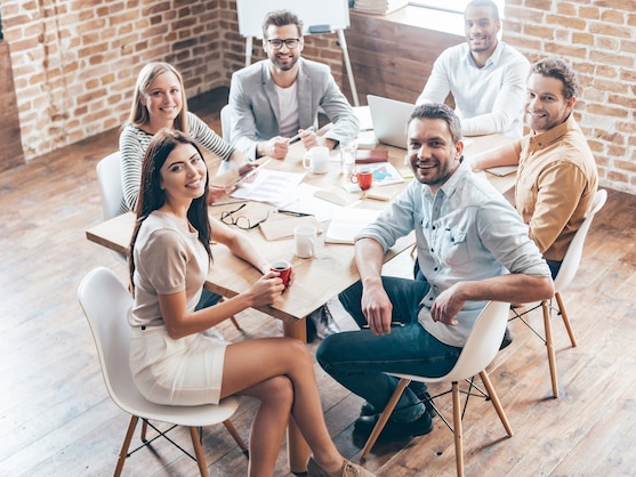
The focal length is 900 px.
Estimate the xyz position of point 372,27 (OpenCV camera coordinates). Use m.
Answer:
(0.36, -1.40, 5.99)

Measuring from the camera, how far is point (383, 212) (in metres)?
3.16

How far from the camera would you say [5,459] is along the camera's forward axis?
324 cm

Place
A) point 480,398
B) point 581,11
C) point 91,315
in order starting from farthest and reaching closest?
1. point 581,11
2. point 480,398
3. point 91,315

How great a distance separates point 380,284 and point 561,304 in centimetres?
115

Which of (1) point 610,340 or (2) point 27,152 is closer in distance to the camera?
(1) point 610,340

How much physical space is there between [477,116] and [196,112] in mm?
2881

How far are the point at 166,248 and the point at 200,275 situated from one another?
0.63 ft

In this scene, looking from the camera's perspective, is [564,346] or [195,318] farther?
[564,346]

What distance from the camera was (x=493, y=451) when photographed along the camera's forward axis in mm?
3253

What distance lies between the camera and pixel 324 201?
3.45 m

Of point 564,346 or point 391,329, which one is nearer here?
point 391,329

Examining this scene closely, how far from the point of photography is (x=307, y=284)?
2883 millimetres

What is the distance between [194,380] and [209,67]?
454cm

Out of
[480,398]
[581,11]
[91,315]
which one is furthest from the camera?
[581,11]

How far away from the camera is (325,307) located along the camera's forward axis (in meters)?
3.97

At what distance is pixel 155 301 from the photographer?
2.74 m

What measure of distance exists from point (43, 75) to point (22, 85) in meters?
0.17

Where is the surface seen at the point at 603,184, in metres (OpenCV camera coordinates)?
(1.70, -0.32, 5.35)

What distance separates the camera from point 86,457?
10.6 ft

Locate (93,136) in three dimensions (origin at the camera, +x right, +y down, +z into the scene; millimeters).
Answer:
(-1523, -692, 6108)

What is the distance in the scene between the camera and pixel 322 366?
10.2 feet

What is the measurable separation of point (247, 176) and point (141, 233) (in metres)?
0.95
